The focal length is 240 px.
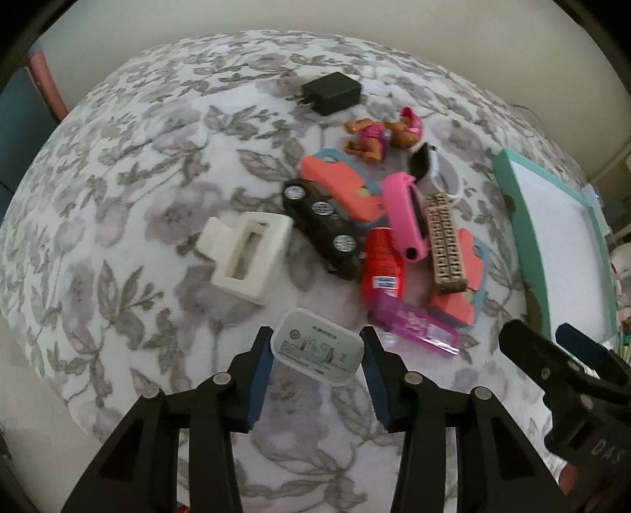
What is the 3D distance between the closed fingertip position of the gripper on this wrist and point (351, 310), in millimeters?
34

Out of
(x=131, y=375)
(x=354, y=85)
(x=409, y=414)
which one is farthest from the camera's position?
(x=354, y=85)

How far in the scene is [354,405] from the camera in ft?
0.442

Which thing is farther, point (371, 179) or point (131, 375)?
point (371, 179)

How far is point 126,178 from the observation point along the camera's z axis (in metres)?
0.176

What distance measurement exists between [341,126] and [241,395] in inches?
9.15

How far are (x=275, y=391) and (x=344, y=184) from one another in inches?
5.62

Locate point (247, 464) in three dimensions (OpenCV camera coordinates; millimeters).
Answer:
(-43, 126, 116)

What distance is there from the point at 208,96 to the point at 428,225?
261 mm

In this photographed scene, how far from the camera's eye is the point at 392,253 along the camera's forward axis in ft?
0.484

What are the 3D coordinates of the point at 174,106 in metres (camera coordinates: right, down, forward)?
(-0.175, -0.206, 0.213)

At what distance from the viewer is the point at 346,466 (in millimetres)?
120

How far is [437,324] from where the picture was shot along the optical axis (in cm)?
13.6

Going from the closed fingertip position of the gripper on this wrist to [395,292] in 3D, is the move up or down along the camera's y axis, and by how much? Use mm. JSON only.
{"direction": "up", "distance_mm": 22}

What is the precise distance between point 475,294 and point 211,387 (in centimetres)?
16.7

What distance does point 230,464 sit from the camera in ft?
0.148

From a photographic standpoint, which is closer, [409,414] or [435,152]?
[409,414]

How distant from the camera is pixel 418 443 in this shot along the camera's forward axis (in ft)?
0.154

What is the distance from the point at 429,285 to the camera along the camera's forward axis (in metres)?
0.162

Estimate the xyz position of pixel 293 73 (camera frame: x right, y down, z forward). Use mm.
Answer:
(-27, -257, 238)

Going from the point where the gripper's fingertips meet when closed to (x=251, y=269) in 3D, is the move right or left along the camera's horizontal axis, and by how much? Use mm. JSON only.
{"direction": "left", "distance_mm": 33}

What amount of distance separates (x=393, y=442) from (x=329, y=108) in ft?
0.952

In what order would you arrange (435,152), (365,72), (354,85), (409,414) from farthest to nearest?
(365,72) → (354,85) → (435,152) → (409,414)

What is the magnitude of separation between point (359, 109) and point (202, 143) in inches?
6.55

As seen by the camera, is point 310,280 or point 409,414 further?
point 310,280

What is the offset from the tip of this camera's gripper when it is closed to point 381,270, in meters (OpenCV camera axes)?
(0.041, -0.035, 0.014)

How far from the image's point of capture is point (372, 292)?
0.142 meters
